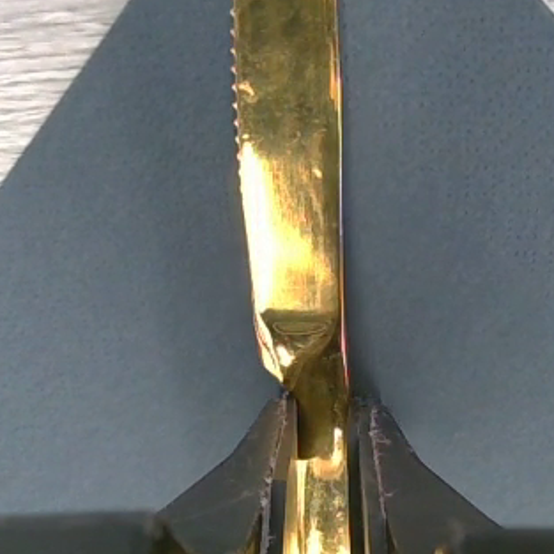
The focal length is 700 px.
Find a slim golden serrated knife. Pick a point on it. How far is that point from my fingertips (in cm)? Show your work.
Where the fingertips would meet: at (333, 424), depth ≈ 14.9 cm
Slim golden serrated knife: at (285, 48), depth ≈ 11.6 cm
Ahead = object depth − fingertip depth = 11.6 − 14.9 = -3.3 cm
Right of the fingertips ≈ -0.7 cm
Down from the fingertips ≈ -6.7 cm
Distance = √(ahead² + right² + down²) = √((-3.3)² + (-0.7)² + (-6.7)²) = 7.5 cm
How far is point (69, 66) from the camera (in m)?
0.12
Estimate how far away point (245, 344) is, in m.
0.15
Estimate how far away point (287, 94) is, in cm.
11.9
